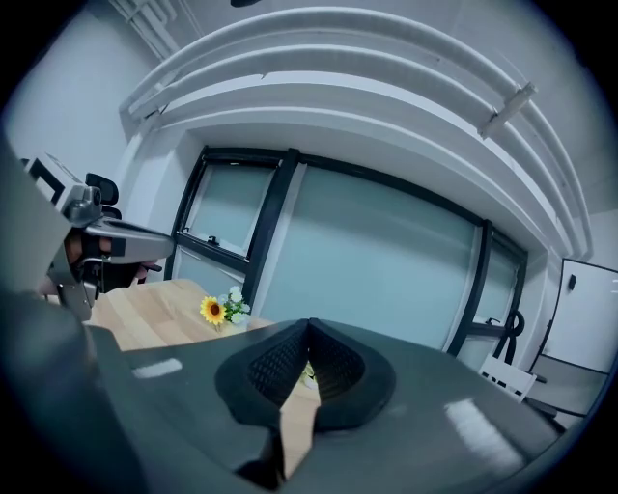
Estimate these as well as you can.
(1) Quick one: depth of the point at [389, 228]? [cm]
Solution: That's 90 cm.
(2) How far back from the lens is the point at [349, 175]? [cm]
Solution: Maybe 94 cm.
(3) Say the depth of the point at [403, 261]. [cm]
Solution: Roughly 87 cm.
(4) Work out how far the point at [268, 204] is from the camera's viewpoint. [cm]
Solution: It's roughly 91 cm from the lens.
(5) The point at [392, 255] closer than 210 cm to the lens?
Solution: yep
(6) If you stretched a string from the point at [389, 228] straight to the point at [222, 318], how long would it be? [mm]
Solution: 1020 mm
